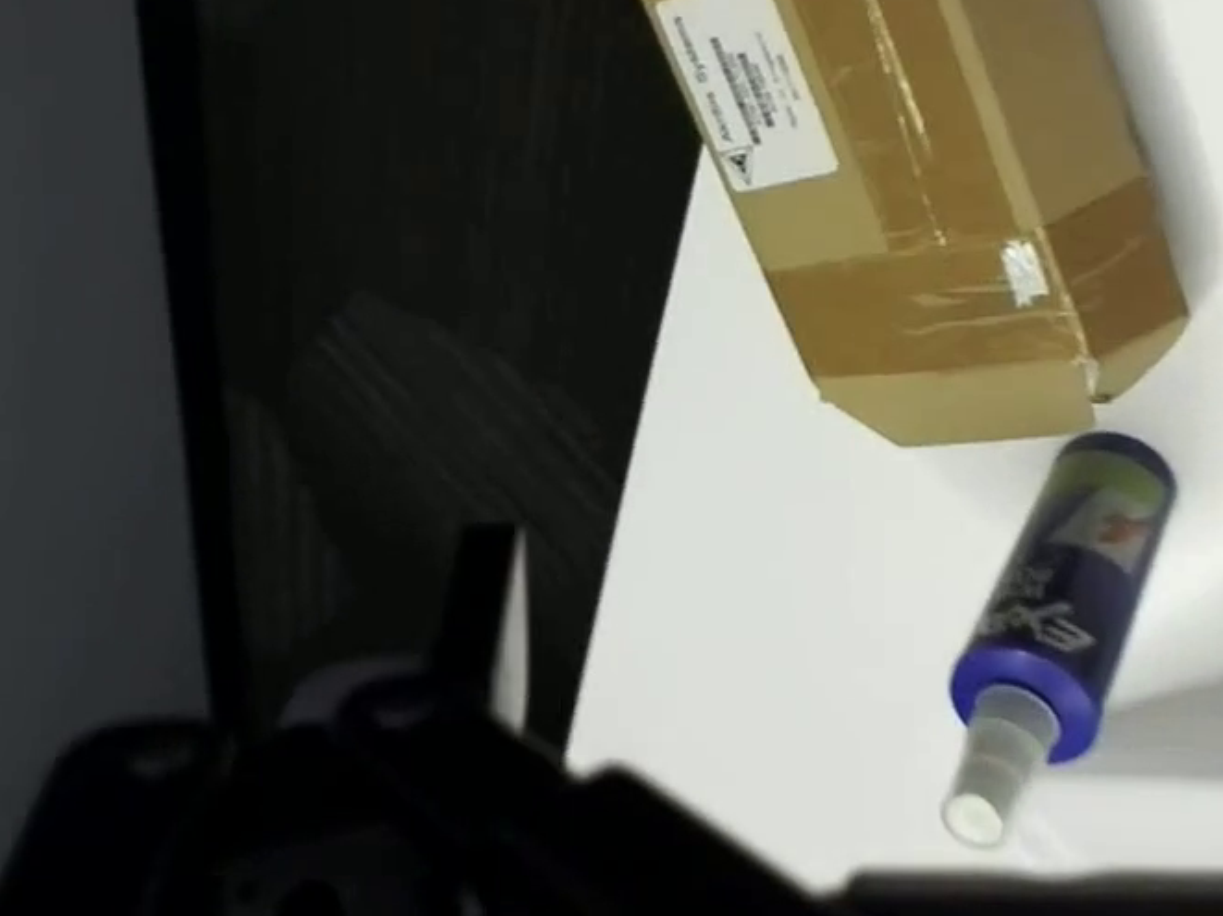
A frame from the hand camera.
Q: What gripper opening do I need for the spray bottle, in millimetres? Answer in a sentence.
A: In reality, the spray bottle is 48 millimeters wide.
Q: Say the depth of the spray bottle. Measure in millimetres. Answer in a sentence.
A: In this image, the depth of the spray bottle is roughly 485 millimeters.
Q: Estimate how far from the lens the desk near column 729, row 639 is. Measure in millimetres. Answer in a sentence.
A: The range from the camera to the desk is 736 millimeters.
